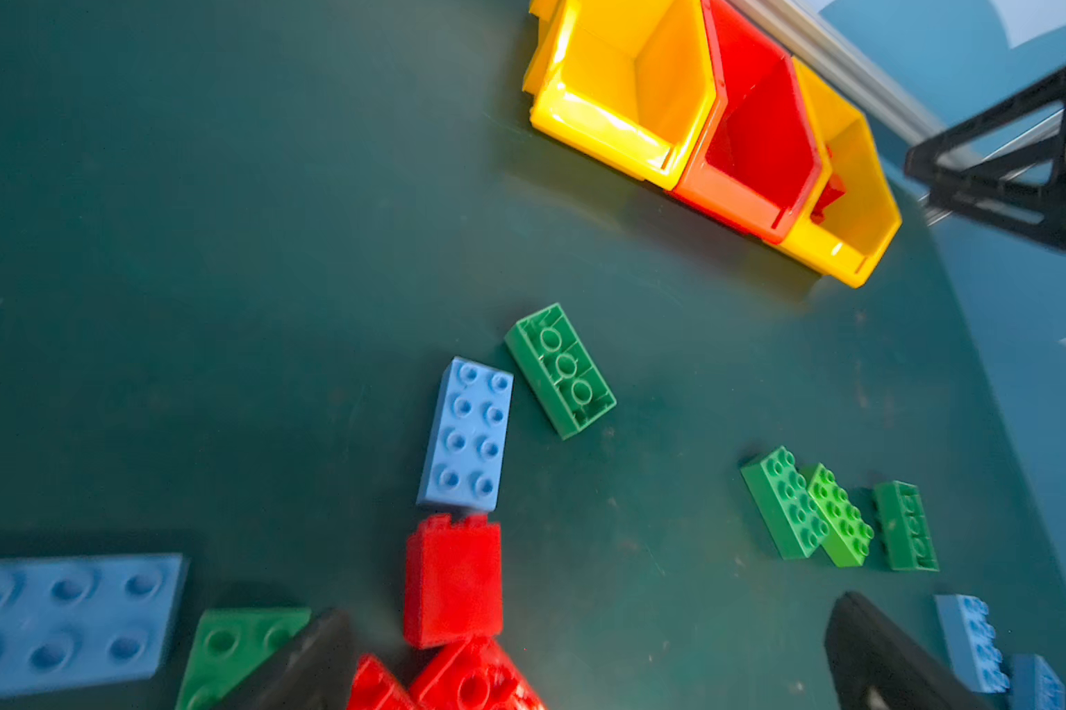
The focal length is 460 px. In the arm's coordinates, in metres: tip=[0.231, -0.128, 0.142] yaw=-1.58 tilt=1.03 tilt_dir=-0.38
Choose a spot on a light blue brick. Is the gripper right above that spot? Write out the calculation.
Light blue brick: at (73, 609)
Going straight down, the gripper lands at: (431, 612)
Offset right in the picture ≈ -0.102 m
Offset up in the picture ≈ 0.002 m
Picture right, in the arm's axes = (cos(yaw), sin(yaw)) = (cos(-1.58), sin(-1.58)) = (-0.009, -1.000)
Picture up, in the arm's axes = (-sin(yaw), cos(yaw)) = (1.000, -0.009)
Move = offset right × picture right + offset up × picture up = -0.102 × (-0.009, -1.000) + 0.002 × (1.000, -0.009) = (0.003, 0.102) m
New position = tip + move = (0.231, -0.128) + (0.003, 0.102) = (0.234, -0.026) m
Distance to move = √(0.003² + 0.102²) = 0.102 m
Lined up (within 0.02 m)? 0.102 ≥ 0.02, so no
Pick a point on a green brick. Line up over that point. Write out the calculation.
Green brick: at (554, 360)
Going straight down, the gripper lands at: (431, 612)
Offset right in the picture ≈ 0.052 m
Offset up in the picture ≈ 0.111 m
Picture right, in the arm's axes = (cos(yaw), sin(yaw)) = (cos(-1.58), sin(-1.58)) = (-0.009, -1.000)
Picture up, in the arm's axes = (-sin(yaw), cos(yaw)) = (1.000, -0.009)
Move = offset right × picture right + offset up × picture up = 0.052 × (-0.009, -1.000) + 0.111 × (1.000, -0.009) = (0.111, -0.053) m
New position = tip + move = (0.231, -0.128) + (0.111, -0.053) = (0.342, -0.181) m
Distance to move = √(0.111² + (-0.053)²) = 0.123 m
Lined up before moving (within 0.02 m)? 0.123 ≥ 0.02, so no
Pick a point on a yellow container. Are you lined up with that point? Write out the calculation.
Yellow container: at (619, 77)
Going straight down, the gripper lands at: (431, 612)
Offset right in the picture ≈ 0.112 m
Offset up in the picture ≈ 0.385 m
Picture right, in the arm's axes = (cos(yaw), sin(yaw)) = (cos(-1.58), sin(-1.58)) = (-0.009, -1.000)
Picture up, in the arm's axes = (-sin(yaw), cos(yaw)) = (1.000, -0.009)
Move = offset right × picture right + offset up × picture up = 0.112 × (-0.009, -1.000) + 0.385 × (1.000, -0.009) = (0.384, -0.115) m
New position = tip + move = (0.231, -0.128) + (0.384, -0.115) = (0.615, -0.243) m
Distance to move = √(0.384² + (-0.115)²) = 0.401 m
Lined up (within 0.02 m)? 0.401 ≥ 0.02, so no
